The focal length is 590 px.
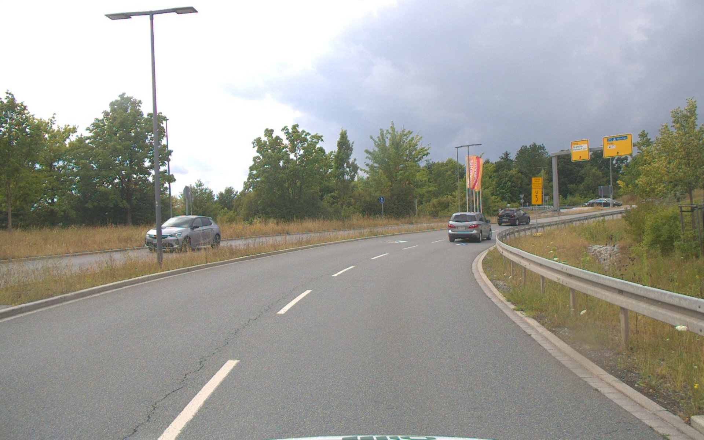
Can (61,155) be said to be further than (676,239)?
Yes

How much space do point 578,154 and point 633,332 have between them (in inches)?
2403

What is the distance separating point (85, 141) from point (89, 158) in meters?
3.72

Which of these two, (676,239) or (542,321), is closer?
(542,321)

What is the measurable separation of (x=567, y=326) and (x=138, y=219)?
137ft

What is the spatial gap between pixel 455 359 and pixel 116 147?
39346 mm

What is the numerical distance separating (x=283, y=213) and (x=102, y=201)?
15.2 m

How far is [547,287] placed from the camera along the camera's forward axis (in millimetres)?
11919

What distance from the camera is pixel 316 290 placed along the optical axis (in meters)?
12.0

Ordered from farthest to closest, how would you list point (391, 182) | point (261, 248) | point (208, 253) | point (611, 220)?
point (391, 182) → point (611, 220) → point (261, 248) → point (208, 253)

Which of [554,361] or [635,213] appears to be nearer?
[554,361]

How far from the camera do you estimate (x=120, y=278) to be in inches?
494

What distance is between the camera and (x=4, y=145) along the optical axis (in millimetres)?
32019

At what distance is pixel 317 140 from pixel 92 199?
19011 mm

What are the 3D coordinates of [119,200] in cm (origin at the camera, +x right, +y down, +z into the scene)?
(-1740, -112, 4326)

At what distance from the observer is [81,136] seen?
148ft

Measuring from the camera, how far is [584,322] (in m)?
8.07

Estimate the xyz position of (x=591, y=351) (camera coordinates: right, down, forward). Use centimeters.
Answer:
(277, 153, 702)

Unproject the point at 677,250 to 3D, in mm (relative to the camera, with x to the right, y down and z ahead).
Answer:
(11745, 1196, 21724)

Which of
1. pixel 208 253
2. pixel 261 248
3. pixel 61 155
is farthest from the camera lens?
pixel 61 155

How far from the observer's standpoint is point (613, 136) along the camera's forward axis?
201ft

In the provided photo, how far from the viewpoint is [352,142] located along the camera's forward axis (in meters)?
49.2

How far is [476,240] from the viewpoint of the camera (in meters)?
32.0
